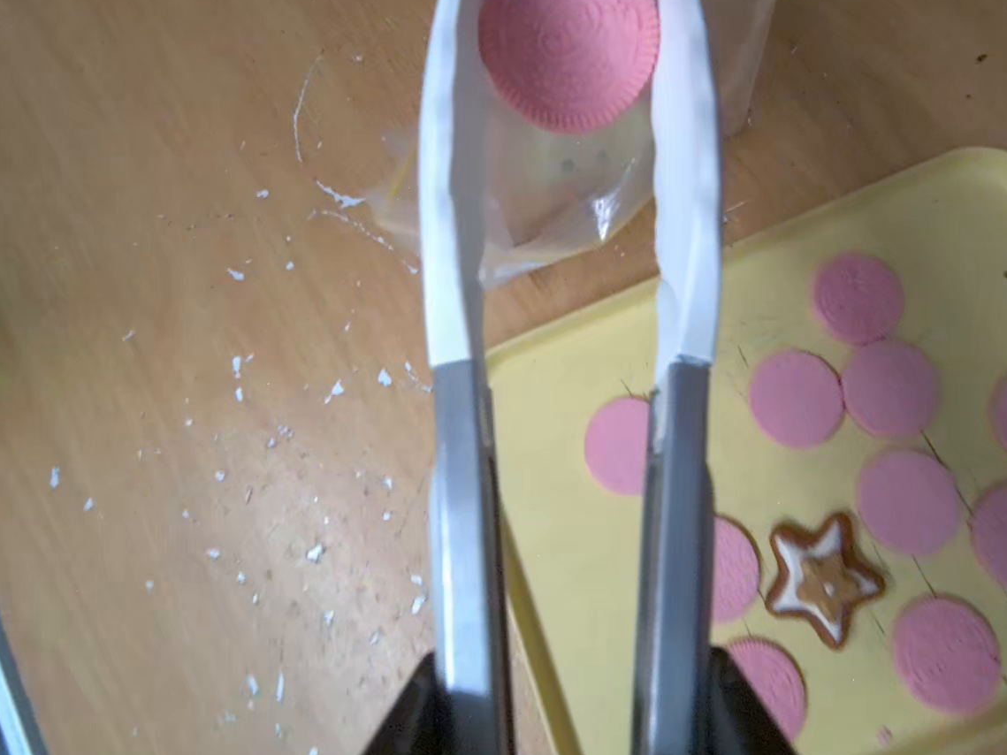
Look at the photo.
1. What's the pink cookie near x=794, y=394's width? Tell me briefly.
About 43 millimetres across.
